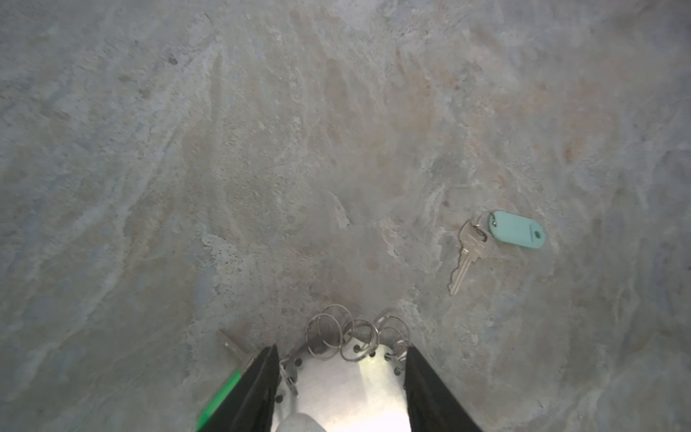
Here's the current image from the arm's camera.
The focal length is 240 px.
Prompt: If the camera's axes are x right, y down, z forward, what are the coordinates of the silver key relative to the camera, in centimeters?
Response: 9.5, 1.1, 17.5

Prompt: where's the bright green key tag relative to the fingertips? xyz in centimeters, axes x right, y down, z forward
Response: 12.8, -4.4, 8.6

